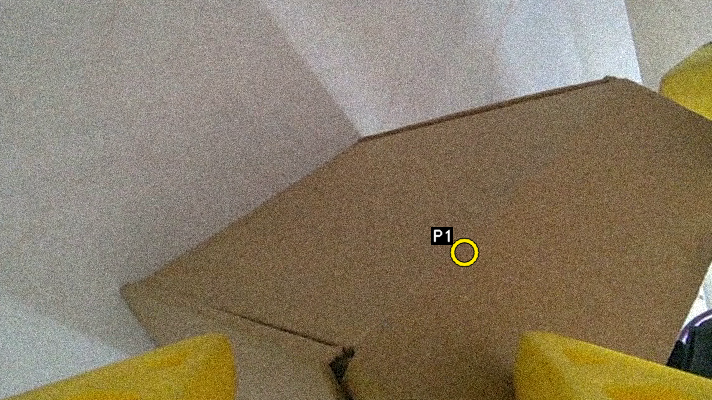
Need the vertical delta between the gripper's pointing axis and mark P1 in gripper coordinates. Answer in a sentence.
The gripper's vertical error to mark P1, expressed in its own frame, is 0.8 cm up.

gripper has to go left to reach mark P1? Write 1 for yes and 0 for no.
0

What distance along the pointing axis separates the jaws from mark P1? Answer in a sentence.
The forward offset of mark P1 from the gripper's fingertips along the approach axis is 2.4 cm.

